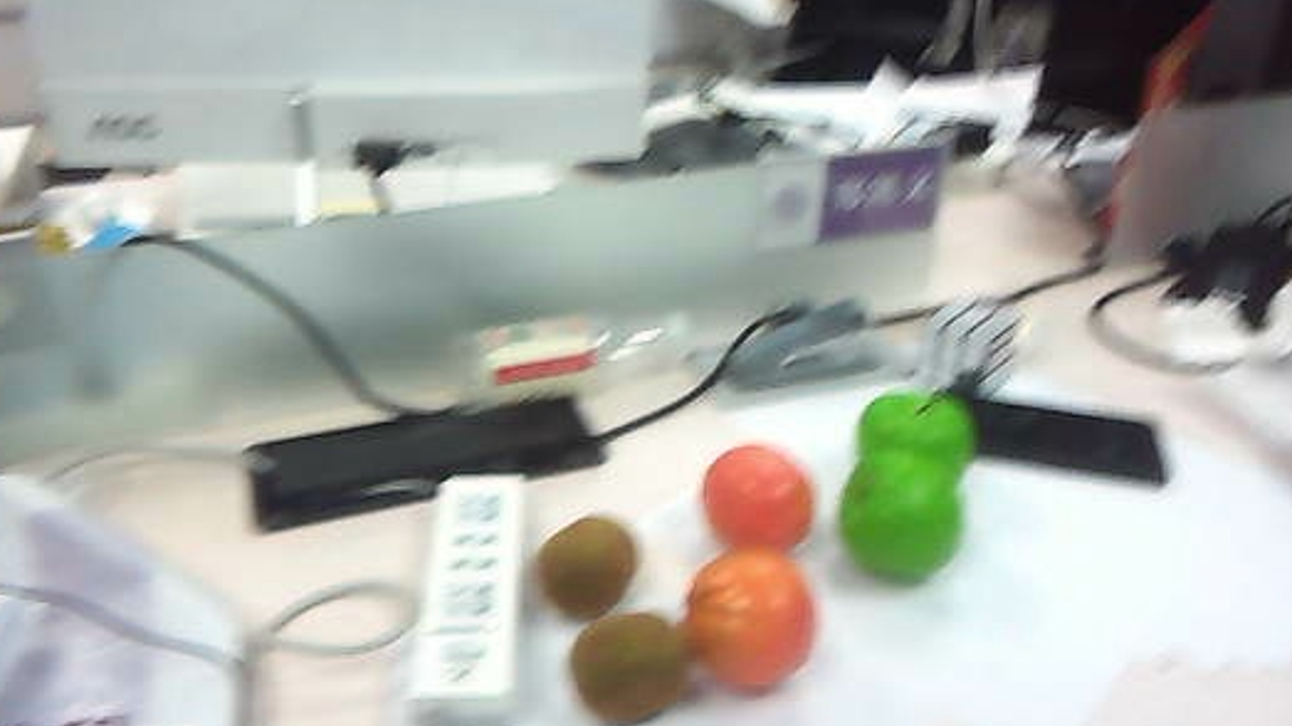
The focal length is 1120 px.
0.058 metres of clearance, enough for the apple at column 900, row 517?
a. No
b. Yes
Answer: a
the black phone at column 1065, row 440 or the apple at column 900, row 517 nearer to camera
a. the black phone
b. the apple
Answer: b
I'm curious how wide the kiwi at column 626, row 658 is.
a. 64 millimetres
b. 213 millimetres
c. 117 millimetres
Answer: a
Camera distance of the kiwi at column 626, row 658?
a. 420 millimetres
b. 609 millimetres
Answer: b
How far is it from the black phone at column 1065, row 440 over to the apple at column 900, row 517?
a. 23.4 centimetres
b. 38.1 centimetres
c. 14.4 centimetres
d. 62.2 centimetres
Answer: a
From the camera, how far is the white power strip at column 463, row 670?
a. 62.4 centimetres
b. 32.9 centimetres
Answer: a
